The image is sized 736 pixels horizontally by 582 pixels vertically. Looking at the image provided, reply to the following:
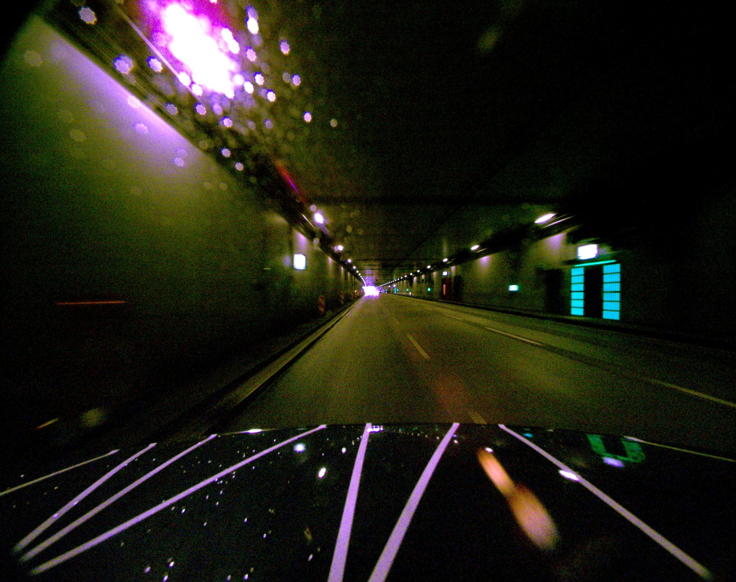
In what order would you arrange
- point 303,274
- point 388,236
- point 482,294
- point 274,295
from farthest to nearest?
1. point 482,294
2. point 388,236
3. point 303,274
4. point 274,295

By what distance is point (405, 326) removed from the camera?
11.6m

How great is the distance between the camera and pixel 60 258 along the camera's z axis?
2.74m

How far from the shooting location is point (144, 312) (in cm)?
374

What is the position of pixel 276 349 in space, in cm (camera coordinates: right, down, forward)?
(-256, 154, 714)

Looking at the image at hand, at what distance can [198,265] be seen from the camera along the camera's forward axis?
493cm

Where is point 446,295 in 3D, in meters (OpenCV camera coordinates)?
(9.22, 0.26, 30.82)

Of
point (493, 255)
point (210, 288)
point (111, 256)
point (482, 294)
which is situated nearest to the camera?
point (111, 256)

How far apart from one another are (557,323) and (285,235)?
37.5 feet

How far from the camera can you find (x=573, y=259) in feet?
38.8

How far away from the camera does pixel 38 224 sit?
2556 millimetres

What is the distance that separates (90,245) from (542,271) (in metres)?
16.3

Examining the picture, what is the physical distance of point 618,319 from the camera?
9682 millimetres

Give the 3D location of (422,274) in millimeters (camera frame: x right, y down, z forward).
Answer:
(9703, -3492, 47418)

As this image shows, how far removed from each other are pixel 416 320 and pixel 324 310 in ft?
22.3

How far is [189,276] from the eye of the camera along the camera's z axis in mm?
4696

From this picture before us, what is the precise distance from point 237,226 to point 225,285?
1.58 m

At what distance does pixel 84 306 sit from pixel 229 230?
3424 millimetres

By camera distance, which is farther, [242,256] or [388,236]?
[388,236]

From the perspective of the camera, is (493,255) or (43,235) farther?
(493,255)

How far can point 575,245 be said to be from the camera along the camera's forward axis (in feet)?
38.2

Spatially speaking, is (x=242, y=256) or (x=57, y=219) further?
(x=242, y=256)

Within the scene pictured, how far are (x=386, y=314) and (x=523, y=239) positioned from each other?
31.3ft
